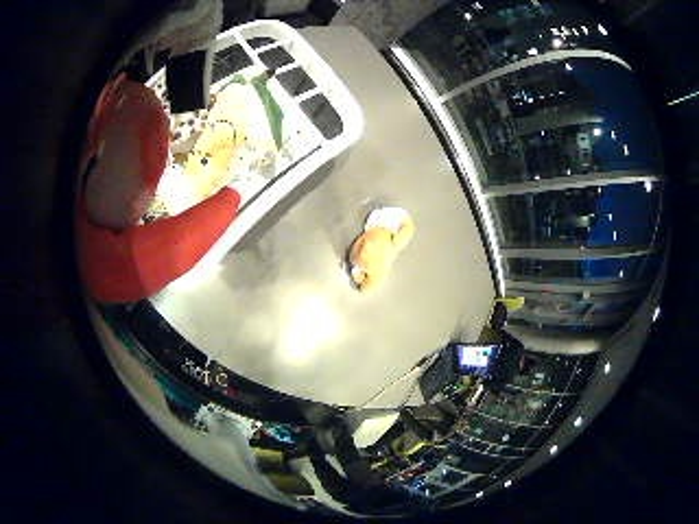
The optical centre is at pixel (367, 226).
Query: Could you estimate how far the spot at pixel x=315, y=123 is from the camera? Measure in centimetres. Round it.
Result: approximately 28 centimetres
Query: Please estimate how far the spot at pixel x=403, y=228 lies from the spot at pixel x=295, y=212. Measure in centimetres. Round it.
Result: approximately 23 centimetres
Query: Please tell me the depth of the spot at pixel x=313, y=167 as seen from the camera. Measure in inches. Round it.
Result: approximately 8 inches
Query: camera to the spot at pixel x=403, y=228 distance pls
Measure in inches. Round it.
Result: approximately 14 inches
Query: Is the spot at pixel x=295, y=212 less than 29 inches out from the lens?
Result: yes
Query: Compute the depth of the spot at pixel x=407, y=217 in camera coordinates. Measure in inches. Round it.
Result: approximately 15 inches
